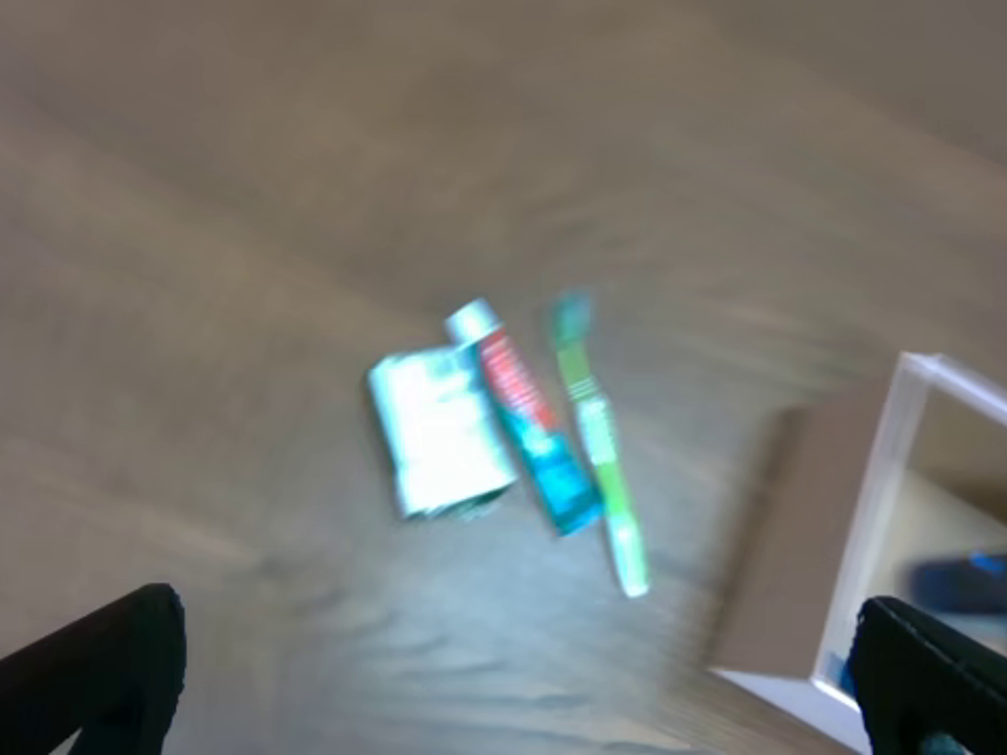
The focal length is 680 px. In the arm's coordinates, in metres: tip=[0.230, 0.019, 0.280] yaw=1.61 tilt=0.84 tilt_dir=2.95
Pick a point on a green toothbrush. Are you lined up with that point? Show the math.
Green toothbrush: at (571, 324)
Going straight down, the gripper lands at: (384, 627)
Gap right in the image ≈ 0.104 m
Gap up in the image ≈ 0.185 m
Image right, in the arm's axes = (cos(yaw), sin(yaw)) = (cos(1.61), sin(1.61)) = (-0.039, 0.999)
Image up, in the arm's axes = (-sin(yaw), cos(yaw)) = (-0.999, -0.039)
Move = gap right × image right + gap up × image up = 0.104 × (-0.039, 0.999) + 0.185 × (-0.999, -0.039) = (-0.189, 0.097) m
New position = tip + move = (0.230, 0.019) + (-0.189, 0.097) = (0.041, 0.116) m
Distance to move = √((-0.189)² + 0.097²) = 0.212 m
Lined up (within 0.02 m)? 0.212 ≥ 0.02, so no
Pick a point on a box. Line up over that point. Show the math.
Box: at (930, 470)
Going straight down, the gripper lands at: (384, 627)
Gap right in the image ≈ 0.344 m
Gap up in the image ≈ 0.099 m
Image right, in the arm's axes = (cos(yaw), sin(yaw)) = (cos(1.61), sin(1.61)) = (-0.039, 0.999)
Image up, in the arm's axes = (-sin(yaw), cos(yaw)) = (-0.999, -0.039)
Move = gap right × image right + gap up × image up = 0.344 × (-0.039, 0.999) + 0.099 × (-0.999, -0.039) = (-0.112, 0.340) m
New position = tip + move = (0.230, 0.019) + (-0.112, 0.340) = (0.118, 0.359) m
Distance to move = √((-0.112)² + 0.340²) = 0.358 m
Lined up before the move (within 0.02 m)? 0.358 ≥ 0.02, so no
